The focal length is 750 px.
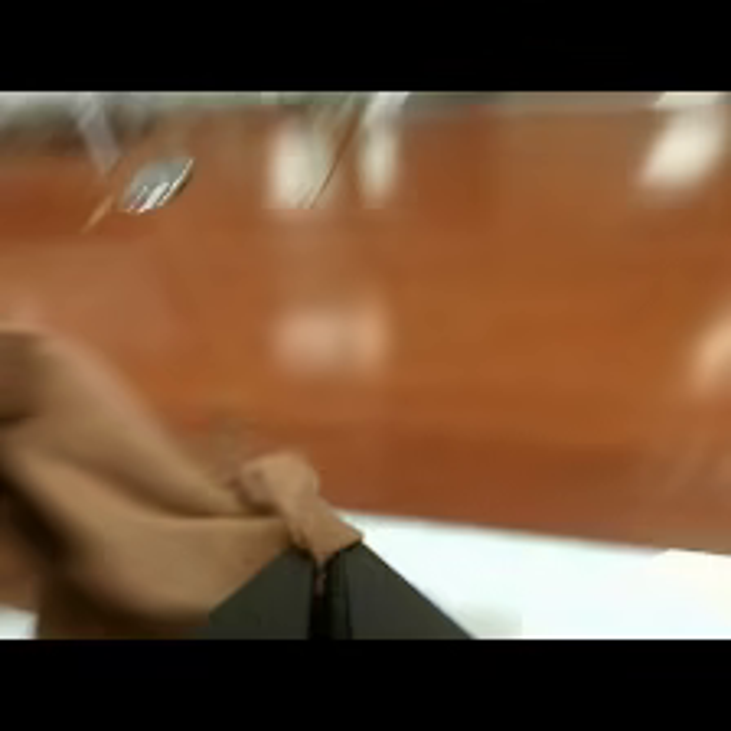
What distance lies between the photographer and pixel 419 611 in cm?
14.3

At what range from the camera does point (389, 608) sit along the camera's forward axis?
0.144 meters
